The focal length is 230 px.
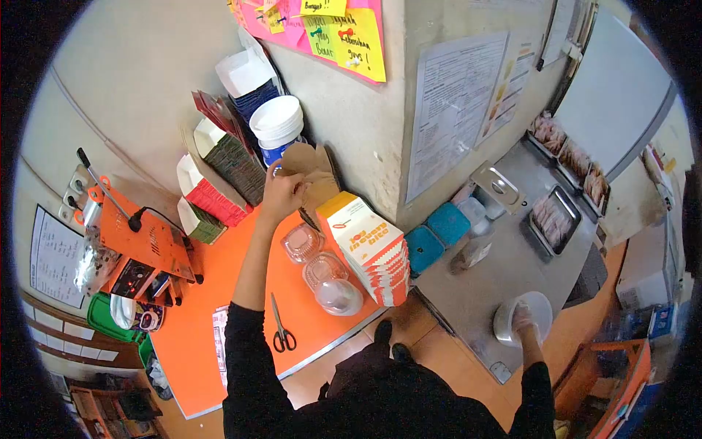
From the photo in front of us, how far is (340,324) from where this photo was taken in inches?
30.95

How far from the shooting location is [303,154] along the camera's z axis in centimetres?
56.8

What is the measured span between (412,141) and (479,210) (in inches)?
19.65

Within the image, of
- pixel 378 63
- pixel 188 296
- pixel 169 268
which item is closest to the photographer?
pixel 378 63

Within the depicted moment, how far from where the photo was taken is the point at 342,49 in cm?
18.0

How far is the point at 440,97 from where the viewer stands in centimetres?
22.1

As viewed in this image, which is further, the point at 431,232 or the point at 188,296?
the point at 188,296

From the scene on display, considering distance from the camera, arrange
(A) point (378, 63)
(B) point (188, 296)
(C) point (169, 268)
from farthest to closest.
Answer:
(B) point (188, 296) → (C) point (169, 268) → (A) point (378, 63)

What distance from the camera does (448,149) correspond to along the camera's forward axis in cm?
35.2

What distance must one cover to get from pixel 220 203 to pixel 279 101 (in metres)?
0.426

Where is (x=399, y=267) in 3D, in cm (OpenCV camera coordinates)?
(8.2, 9.0, 43.4)

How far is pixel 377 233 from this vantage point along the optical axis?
457mm

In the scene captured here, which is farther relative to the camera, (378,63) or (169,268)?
(169,268)

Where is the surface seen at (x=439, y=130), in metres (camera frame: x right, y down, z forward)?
(0.113, -0.128, 0.282)

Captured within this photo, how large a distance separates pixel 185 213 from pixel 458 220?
0.982m

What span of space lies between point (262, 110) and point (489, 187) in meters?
0.680

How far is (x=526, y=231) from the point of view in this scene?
652 mm

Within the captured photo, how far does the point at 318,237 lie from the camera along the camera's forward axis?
0.724 metres

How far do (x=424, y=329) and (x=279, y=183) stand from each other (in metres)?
1.231

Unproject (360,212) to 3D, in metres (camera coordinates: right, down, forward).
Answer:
(0.005, -0.021, 0.502)

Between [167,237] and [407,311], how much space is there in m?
1.361

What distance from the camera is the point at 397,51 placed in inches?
5.78
